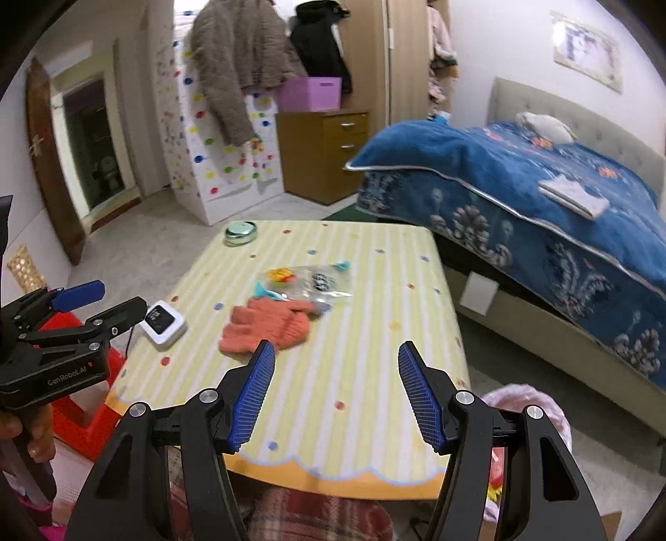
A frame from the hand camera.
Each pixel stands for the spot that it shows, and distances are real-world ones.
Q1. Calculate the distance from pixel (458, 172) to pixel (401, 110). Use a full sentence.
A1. The actual distance between pixel (458, 172) and pixel (401, 110) is close to 131.8 centimetres.

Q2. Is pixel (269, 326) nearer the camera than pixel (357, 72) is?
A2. yes

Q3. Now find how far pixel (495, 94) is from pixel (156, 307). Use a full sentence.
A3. The distance from pixel (156, 307) to pixel (495, 94) is 267.9 centimetres.

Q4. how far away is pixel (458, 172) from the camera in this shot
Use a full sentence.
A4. By my estimate, pixel (458, 172) is 47.4 centimetres from the camera.

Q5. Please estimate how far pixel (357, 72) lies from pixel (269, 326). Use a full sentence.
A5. Going straight from pixel (357, 72) to pixel (269, 326) covers 168.3 centimetres.

